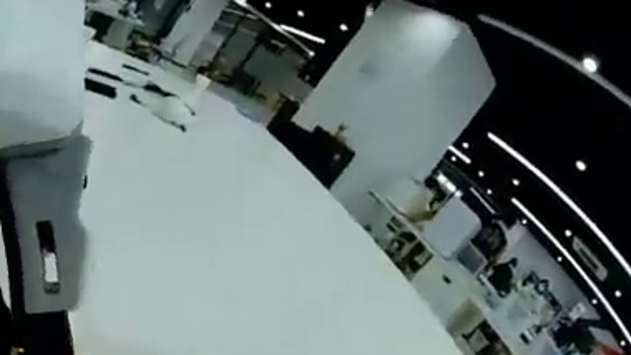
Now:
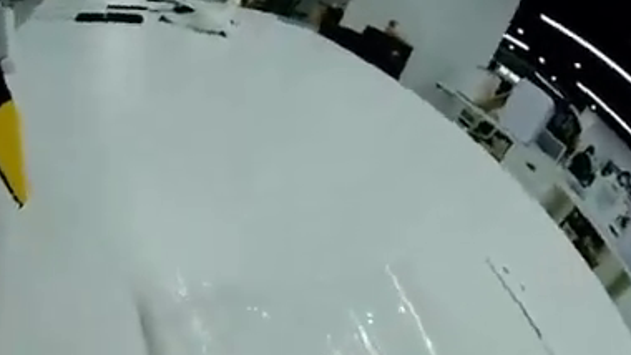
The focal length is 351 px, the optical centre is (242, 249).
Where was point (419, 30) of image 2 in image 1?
[365, 137]
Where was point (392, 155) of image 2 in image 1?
[307, 281]
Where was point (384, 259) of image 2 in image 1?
out of view
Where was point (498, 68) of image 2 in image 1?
[436, 179]
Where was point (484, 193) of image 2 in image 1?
[385, 317]
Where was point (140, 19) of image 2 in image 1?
[113, 92]
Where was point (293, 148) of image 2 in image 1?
[222, 273]
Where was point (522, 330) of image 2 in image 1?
out of view
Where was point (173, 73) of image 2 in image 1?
[133, 174]
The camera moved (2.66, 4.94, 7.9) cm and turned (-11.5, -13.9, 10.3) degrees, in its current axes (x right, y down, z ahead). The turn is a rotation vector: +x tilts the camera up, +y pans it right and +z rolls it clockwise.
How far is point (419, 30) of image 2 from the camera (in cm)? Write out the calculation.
In image 1: (365, 137)
Lens distortion: too large to triangulate
Estimated depth ≈ 203.5 cm
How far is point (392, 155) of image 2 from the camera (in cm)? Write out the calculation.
In image 1: (307, 281)
Lens distortion: too large to triangulate
Estimated depth ≈ 49.2 cm
